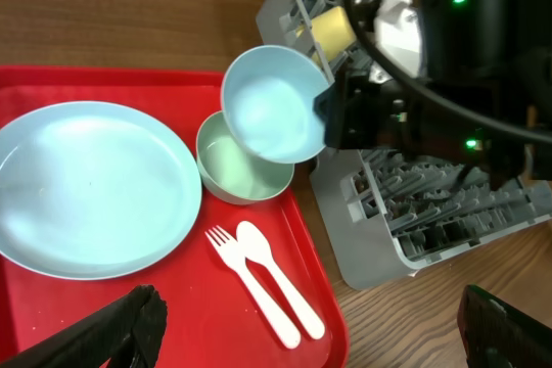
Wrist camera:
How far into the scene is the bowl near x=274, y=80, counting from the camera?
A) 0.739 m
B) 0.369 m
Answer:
B) 0.369 m
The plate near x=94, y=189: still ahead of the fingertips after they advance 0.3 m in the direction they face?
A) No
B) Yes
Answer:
A) No
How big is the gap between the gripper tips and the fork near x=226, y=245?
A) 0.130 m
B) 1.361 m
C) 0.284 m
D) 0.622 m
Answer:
C) 0.284 m
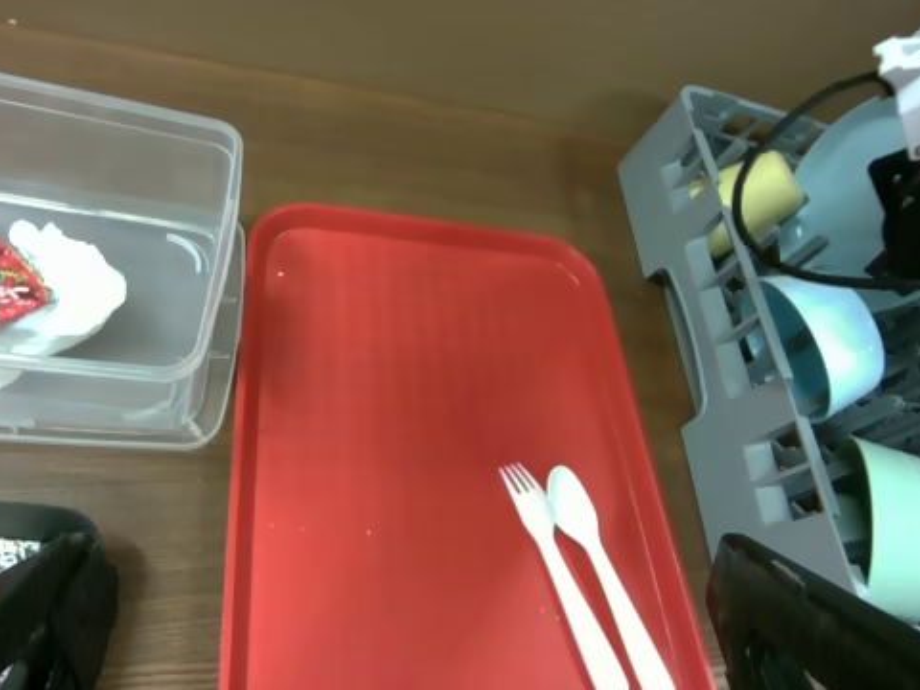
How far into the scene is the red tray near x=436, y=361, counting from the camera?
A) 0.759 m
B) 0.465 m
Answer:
B) 0.465 m
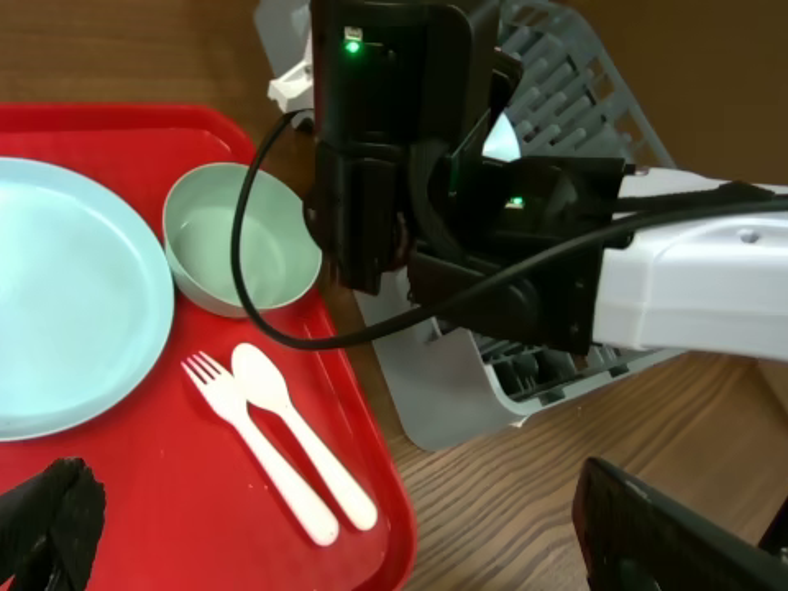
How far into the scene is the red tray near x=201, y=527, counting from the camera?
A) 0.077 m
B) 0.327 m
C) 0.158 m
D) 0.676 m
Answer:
B) 0.327 m
